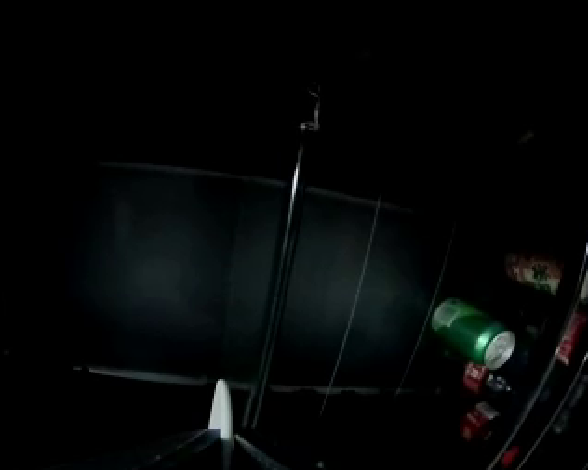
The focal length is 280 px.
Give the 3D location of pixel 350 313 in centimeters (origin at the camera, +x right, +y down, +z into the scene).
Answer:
(8.0, 10.4, 37.8)

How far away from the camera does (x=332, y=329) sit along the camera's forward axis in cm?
37.4

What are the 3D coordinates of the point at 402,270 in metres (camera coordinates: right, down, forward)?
(0.151, 0.045, 0.390)

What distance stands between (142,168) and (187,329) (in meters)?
0.202

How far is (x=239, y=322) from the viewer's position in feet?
1.086

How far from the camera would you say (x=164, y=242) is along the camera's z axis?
30.0cm

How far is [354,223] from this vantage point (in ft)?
1.184

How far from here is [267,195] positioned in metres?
0.323

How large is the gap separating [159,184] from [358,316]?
30.6 cm

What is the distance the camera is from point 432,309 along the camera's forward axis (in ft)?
1.356

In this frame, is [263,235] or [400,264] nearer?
[263,235]

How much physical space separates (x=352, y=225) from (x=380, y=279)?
8.6cm

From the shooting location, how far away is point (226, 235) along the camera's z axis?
317mm

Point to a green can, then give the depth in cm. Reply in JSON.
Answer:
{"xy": [475, 331], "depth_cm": 34.2}

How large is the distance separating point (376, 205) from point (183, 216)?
236 millimetres

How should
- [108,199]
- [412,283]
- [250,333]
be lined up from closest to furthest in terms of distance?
[108,199], [250,333], [412,283]

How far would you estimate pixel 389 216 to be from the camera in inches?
14.63

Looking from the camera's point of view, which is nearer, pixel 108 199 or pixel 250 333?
pixel 108 199
